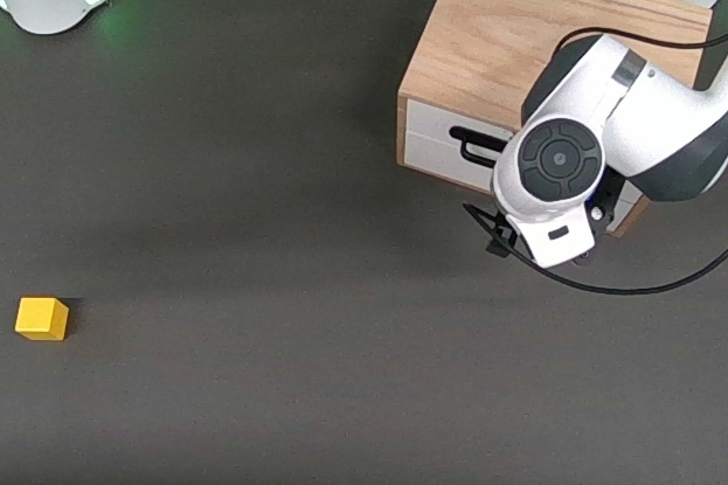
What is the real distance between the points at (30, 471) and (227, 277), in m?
0.367
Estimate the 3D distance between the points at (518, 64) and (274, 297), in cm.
45.9
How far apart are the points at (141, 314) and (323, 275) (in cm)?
26.5
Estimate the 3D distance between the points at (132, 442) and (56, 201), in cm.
39.0
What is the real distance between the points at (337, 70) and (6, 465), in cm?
74.7
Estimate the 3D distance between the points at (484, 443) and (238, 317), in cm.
37.9
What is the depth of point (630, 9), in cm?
98.4
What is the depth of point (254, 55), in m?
1.230
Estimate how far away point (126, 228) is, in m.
1.138
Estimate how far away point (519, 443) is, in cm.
100.8
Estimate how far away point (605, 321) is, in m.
1.053
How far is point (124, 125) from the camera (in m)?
1.204
